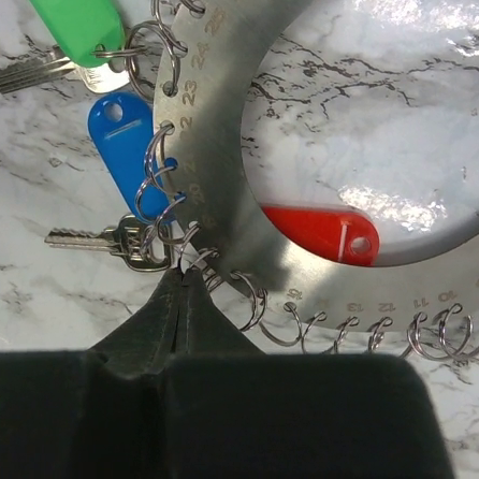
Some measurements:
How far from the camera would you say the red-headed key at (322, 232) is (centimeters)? Close to 14.3 cm.
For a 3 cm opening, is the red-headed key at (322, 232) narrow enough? Yep
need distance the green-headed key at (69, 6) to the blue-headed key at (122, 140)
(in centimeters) That's roughly 4.3 cm.
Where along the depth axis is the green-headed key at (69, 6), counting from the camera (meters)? Somewhere near 0.127 m.
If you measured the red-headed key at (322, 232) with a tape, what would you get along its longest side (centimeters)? My estimate is 3.4 cm.
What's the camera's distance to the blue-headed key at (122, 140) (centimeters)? 14.1 cm or so.
